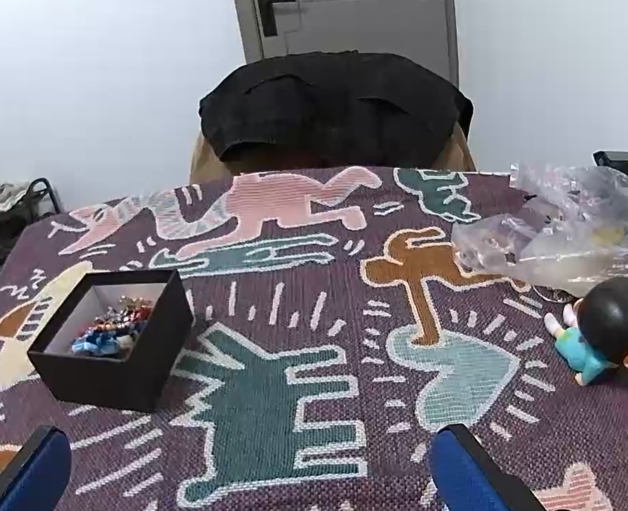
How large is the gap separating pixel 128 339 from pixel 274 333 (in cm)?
12.6

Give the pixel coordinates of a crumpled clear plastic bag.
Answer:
(593, 237)

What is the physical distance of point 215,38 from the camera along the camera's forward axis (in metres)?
1.553

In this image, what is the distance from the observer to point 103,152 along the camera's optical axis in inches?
68.44

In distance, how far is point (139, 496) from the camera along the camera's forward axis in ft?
0.780

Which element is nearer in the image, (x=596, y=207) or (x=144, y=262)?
(x=596, y=207)

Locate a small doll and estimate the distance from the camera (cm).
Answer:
(603, 328), 26.0 cm

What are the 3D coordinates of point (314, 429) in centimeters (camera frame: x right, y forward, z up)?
(0.3, 28.6, -12.0)

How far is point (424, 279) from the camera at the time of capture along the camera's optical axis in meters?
0.422

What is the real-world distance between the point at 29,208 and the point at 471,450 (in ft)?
6.724

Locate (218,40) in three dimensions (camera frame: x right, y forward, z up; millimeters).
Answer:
(-350, 1560, 874)

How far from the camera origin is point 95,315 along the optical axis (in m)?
0.380

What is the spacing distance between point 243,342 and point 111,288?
0.463ft

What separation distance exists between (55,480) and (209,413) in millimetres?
228

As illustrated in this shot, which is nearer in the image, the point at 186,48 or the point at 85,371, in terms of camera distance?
the point at 85,371

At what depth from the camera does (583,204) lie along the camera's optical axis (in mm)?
406

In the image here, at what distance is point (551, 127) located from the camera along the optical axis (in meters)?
1.096

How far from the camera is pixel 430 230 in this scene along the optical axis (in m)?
0.500
